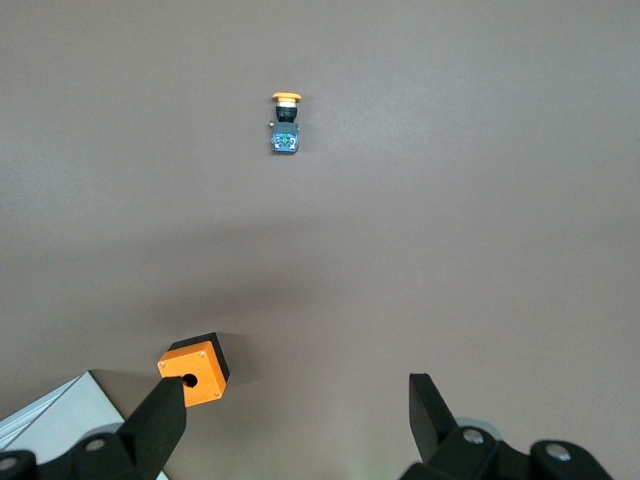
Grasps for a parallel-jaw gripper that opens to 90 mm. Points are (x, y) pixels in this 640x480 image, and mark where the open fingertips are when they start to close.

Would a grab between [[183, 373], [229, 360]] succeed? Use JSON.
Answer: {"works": true}

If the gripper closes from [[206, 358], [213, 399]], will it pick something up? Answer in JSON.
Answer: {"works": false, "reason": "finger_hits_object"}

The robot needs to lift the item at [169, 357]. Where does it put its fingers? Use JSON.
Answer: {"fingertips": [[178, 373], [234, 359]]}

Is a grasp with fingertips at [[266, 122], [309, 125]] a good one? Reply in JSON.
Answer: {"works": true}

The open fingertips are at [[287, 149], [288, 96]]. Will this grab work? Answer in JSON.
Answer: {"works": false, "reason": "finger_hits_object"}

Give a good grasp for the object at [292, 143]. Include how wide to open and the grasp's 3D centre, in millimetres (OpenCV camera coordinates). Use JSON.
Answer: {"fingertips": [[268, 122], [306, 126]], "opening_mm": 53, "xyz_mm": [-48, -163, 537]}

